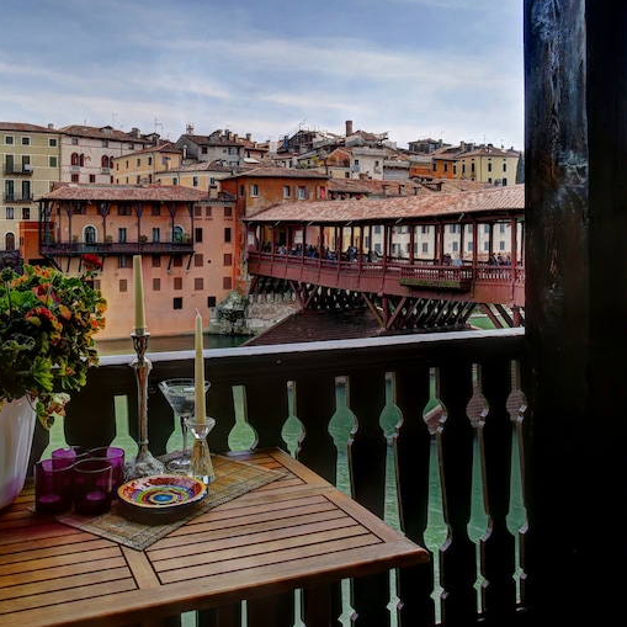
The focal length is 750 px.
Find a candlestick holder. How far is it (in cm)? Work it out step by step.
Location: (143, 373)
Opposite edges: (138, 329), (144, 474)
Span in the image = sqrt((144 - 138)^2 + (474 - 329)^2) = 145 px
Real span: about 28.1 cm
Distance from the camera = focal length * real span / span in the image = 750 * 28.1 / 145 = 145.3 cm
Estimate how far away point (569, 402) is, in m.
1.666
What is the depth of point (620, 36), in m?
1.606
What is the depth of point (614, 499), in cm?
168.9
